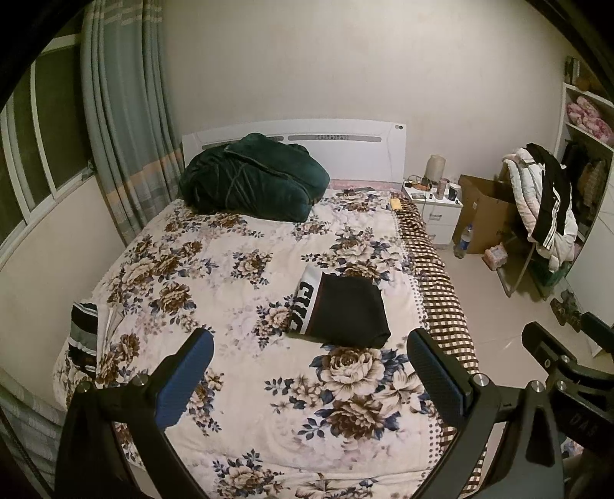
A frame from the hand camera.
The folded black garment near (347, 313) is how far from the spot at (189, 181), in inches? Reply in plain English. Not visible? Then just say "none".
About 46.4in.
Checking: how far is the spot at (119, 204) from my camera right now, in inches? Reply in plain English.
Around 41.3in.
How far away from the viewer does the white nightstand sit, in inches? Reply in plain English. Not visible? Then just say "none".
Its depth is about 57.6in.
Give a pixel on a brown checked blanket, and its distance along the optical axis in inches. Not visible? Then just say "none".
(441, 292), 31.1in
